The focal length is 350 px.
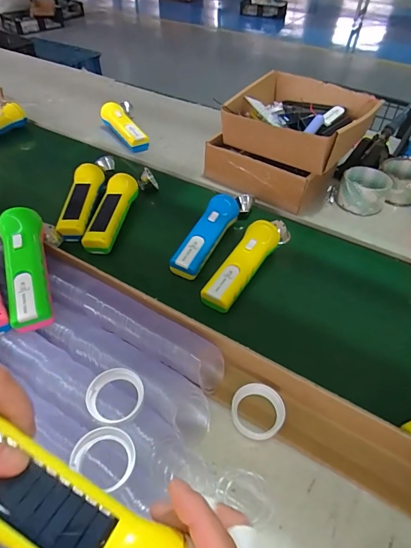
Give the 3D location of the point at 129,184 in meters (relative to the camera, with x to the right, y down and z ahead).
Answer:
(-0.132, -0.156, 0.612)

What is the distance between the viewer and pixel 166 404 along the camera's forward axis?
36.2cm

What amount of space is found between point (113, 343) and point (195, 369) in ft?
0.33

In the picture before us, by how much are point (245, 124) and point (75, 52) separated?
2.03 m

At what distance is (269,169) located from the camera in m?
0.62

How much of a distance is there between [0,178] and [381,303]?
0.82 metres

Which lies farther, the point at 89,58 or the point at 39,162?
the point at 89,58

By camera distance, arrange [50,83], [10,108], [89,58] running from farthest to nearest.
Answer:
1. [89,58]
2. [50,83]
3. [10,108]

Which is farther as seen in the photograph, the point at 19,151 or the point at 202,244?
the point at 19,151

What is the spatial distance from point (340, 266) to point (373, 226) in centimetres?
12.3

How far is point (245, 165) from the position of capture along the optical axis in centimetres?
64.2

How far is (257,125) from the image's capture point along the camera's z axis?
0.58 metres

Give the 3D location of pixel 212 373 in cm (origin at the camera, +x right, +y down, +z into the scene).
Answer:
(0.8, 11.2, 39.5)

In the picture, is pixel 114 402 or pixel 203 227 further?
pixel 203 227

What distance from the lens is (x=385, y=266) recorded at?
1.833ft

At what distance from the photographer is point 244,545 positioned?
188 millimetres

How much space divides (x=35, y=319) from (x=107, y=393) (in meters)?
0.11

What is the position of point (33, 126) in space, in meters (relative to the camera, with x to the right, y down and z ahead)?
(-0.413, -0.354, 0.848)

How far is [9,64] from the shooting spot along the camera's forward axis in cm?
112.9

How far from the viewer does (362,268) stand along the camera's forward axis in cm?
55.8

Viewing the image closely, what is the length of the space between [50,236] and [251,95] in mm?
458

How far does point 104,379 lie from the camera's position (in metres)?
0.36

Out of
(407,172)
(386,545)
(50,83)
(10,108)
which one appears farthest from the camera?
(50,83)
